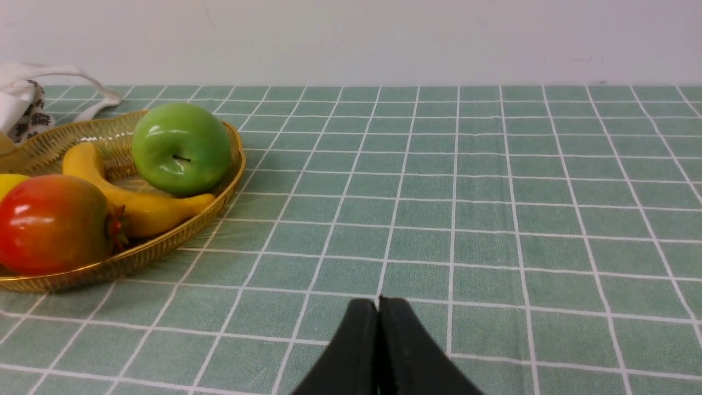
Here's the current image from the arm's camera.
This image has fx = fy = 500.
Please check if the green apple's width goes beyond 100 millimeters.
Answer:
No
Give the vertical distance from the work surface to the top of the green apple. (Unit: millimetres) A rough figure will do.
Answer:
74 millimeters
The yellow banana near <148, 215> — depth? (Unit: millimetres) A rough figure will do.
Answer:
385 millimeters
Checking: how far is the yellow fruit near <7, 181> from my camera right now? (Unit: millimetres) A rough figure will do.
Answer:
374 millimeters
